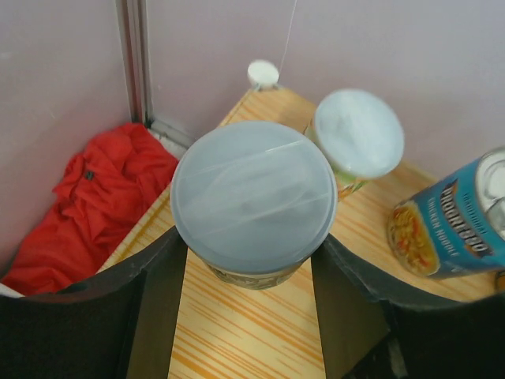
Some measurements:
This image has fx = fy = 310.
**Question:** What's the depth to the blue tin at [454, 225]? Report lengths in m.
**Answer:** 0.222 m

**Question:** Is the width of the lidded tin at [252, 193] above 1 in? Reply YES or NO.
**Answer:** YES

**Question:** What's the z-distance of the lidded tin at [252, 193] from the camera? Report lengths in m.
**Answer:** 0.126 m

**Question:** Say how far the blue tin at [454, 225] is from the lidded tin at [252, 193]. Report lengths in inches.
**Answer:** 7.0 in

